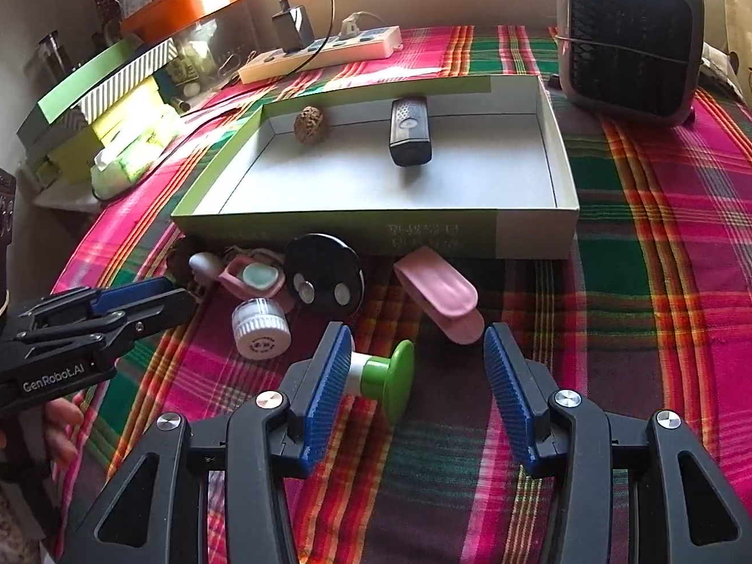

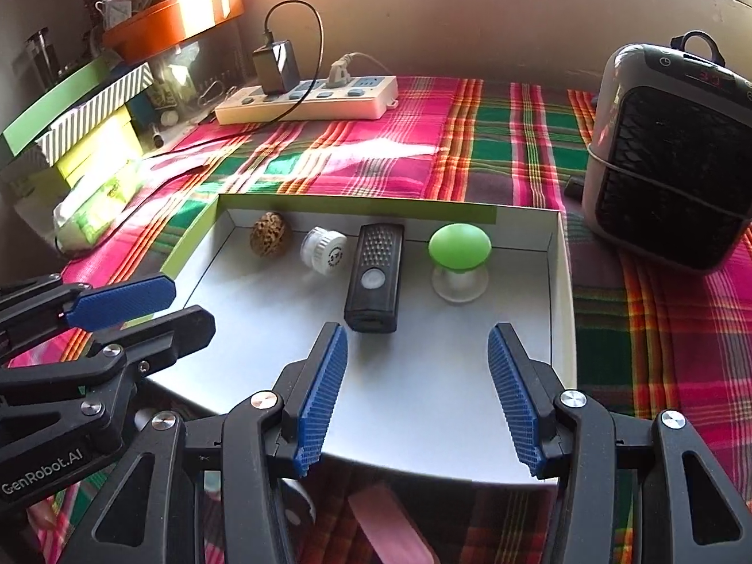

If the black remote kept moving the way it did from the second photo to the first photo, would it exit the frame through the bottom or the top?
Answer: the top
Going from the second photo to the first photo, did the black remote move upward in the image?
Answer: yes
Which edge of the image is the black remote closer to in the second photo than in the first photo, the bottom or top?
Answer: bottom
